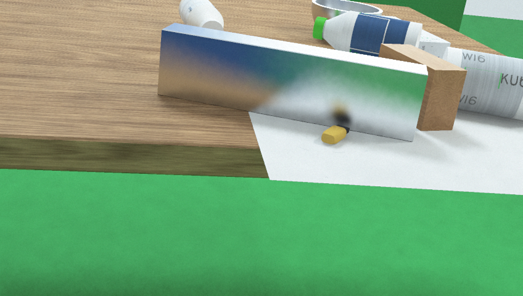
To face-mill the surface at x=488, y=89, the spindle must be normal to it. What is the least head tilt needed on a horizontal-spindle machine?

3°.

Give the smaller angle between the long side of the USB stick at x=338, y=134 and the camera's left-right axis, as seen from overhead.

61°.

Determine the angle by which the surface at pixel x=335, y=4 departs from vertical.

5°.

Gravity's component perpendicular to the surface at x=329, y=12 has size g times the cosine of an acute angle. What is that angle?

85°.

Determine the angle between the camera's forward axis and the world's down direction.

68°.

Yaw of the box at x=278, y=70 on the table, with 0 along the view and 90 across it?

81°.

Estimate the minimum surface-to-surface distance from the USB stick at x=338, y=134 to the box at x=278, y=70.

1 cm.

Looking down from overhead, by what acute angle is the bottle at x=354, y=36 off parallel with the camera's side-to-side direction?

19°.

